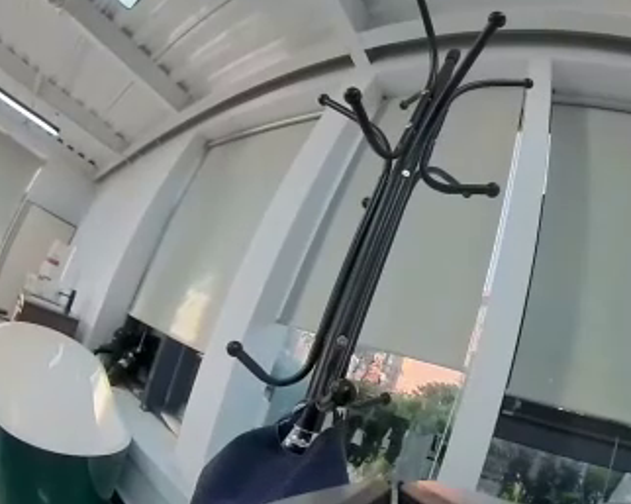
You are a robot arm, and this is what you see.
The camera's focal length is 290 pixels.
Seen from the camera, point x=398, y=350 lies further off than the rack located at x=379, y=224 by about 48.2 centimetres.
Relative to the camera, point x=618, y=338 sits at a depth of 55.8 centimetres.
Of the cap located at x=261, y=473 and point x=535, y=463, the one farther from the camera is point x=535, y=463.
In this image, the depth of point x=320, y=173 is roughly 140.1 centimetres.
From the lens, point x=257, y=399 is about 114.7 centimetres away.
